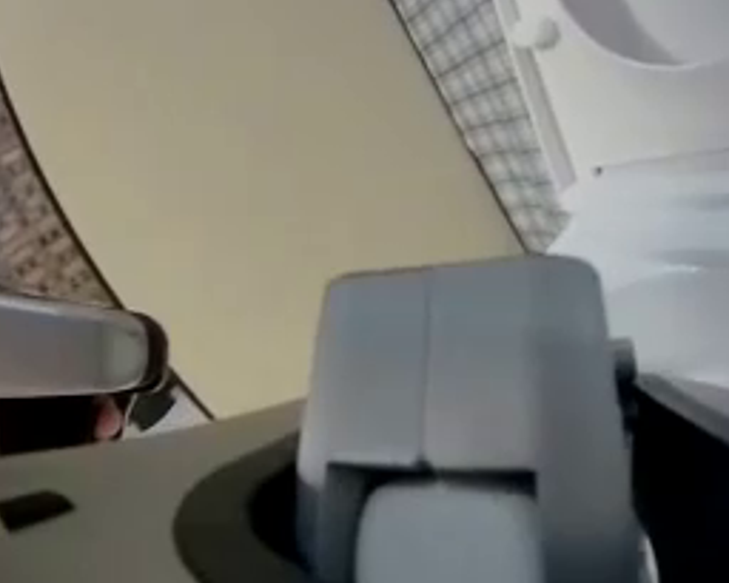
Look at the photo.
Which is nearer in depth, the spot at [337, 220] or the spot at [562, 149]?
A: the spot at [562, 149]
B: the spot at [337, 220]
-> A
Does the spot at [644, 237] sit beyond the 15 in mark from the camera?
A: No
B: Yes
-> A
How far does the camera sit from the spot at [172, 348]?
A: 9 in
B: 5 in
C: 34 in
D: 17 in
-> C
